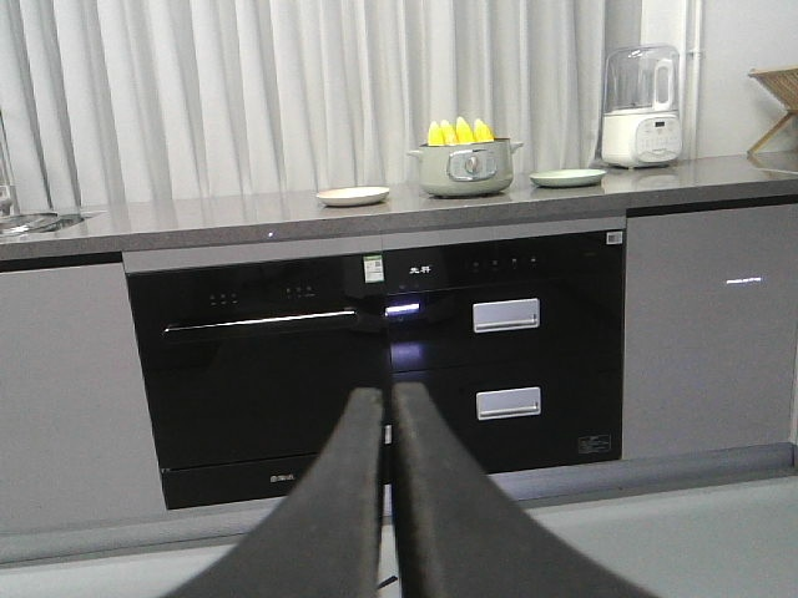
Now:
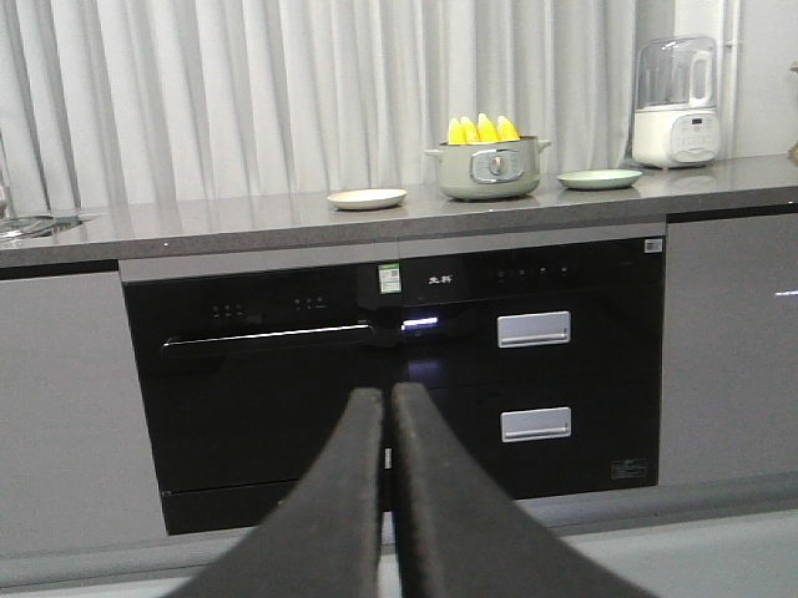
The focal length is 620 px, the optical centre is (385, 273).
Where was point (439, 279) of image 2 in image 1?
[419, 269]
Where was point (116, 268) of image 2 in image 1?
[120, 260]
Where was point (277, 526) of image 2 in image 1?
on the gripper
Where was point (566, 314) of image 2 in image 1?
[536, 301]
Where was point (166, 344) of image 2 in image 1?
[166, 330]
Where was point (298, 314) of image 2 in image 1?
[289, 302]
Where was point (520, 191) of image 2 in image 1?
[494, 188]
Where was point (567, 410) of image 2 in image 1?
[537, 390]
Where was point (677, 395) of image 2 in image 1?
[638, 376]
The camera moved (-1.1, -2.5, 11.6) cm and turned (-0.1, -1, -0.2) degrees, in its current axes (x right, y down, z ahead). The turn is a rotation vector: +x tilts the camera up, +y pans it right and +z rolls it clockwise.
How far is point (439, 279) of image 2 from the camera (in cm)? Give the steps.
In image 1: (419, 269)
Lens distortion: small
Without the rotation = (419, 269) rotated by (0.1, 1, 0.2) degrees = (430, 268)
Disparity in y = 268 − 279 = -11 px
Pixels from centre = 268 − 273 = -5 px
Depth = (focal length × move down − pixels from centre × move ahead) ÷ disparity = (620 × (-2.5) − (-5) × 11.6) ÷ (-11) = (-1550 − (-58)) ÷ (-11) = -1492 ÷ (-11) = 135.6 cm
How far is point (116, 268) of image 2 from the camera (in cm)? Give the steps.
In image 1: (120, 260)
Lens distortion: small
Without the rotation = (120, 260) rotated by (0.1, 1, 0.2) degrees = (133, 258)
Disparity in x = 133 − 116 = 17 px
Pixels from centre = 133 − 385 = -252 px
Depth = (focal length × move right − pixels from centre × move ahead) ÷ disparity = (620 × (-1.1) − (-252) × 11.6) ÷ 17 = (-682 − (-2923.2)) ÷ 17 = 2241.2 ÷ 17 = 131.8 cm
